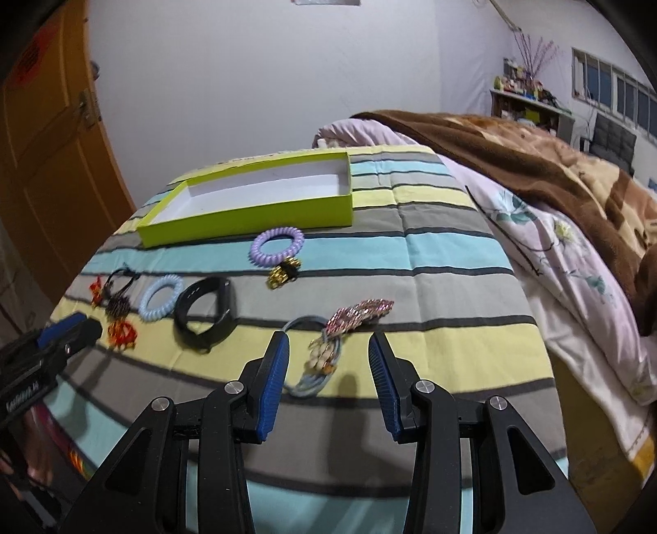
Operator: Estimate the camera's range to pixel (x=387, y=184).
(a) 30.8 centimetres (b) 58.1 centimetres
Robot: a
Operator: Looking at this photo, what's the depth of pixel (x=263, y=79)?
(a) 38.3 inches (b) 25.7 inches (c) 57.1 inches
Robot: a
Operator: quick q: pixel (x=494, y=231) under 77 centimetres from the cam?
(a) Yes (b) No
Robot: a
